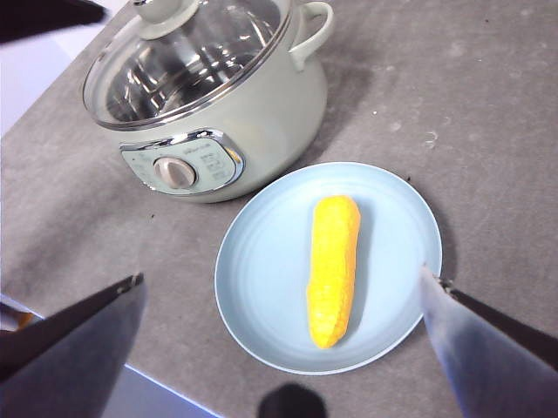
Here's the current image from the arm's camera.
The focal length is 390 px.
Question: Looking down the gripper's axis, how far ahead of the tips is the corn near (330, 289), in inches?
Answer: Looking down the gripper's axis, the fingertips are behind the corn near (330, 289) by 5.8 in.

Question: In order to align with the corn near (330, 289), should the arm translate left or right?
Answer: The corn near (330, 289) is positioned to the gripper's right.

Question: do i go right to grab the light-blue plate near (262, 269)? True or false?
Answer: false

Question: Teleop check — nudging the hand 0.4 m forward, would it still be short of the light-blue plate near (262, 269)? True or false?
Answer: false

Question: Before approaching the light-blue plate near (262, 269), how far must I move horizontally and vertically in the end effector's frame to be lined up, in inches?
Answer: In the gripper's own frame, pointing the fingers straight at the light-blue plate near (262, 269) calls for a shift of 0.8 in left and 4.6 in down.

